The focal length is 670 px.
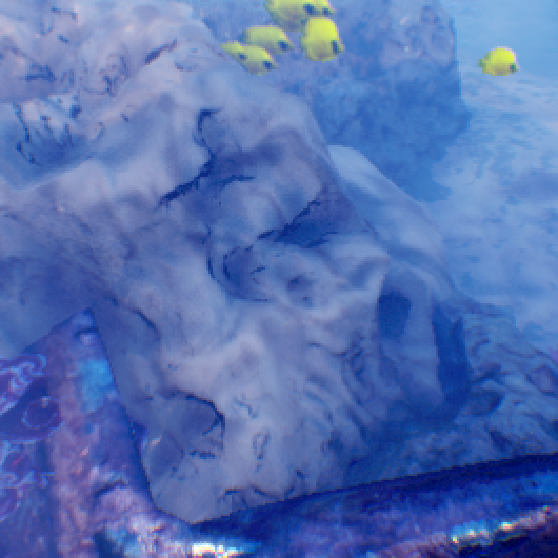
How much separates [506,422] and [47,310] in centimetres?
500

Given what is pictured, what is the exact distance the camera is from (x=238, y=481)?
667 cm

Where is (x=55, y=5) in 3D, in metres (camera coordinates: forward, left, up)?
(9.79, 3.49, 4.28)

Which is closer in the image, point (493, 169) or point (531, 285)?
point (531, 285)

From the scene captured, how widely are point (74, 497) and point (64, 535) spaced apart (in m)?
0.29

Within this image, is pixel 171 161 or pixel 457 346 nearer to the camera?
pixel 171 161

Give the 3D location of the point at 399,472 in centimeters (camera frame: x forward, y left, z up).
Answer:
(660, -107, -173)

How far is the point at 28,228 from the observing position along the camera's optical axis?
7.41m

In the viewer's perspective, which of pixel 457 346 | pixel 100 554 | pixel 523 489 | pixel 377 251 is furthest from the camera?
pixel 457 346

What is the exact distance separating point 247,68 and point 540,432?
655 cm

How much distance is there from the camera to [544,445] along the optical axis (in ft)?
21.1

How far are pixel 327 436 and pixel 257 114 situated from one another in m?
3.61

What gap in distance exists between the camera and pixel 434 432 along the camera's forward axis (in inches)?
265

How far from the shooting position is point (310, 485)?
6994 mm

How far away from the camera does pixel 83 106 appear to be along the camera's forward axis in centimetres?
860

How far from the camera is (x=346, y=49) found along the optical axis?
14.0m

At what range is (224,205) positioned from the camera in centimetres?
756

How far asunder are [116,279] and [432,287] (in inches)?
180

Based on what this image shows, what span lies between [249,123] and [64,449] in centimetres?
401

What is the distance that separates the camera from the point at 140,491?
545cm

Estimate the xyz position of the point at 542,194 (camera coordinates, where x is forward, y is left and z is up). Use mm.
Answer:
(12910, -4851, 1663)

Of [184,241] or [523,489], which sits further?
[184,241]

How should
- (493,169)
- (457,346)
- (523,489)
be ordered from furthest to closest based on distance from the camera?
1. (493,169)
2. (457,346)
3. (523,489)
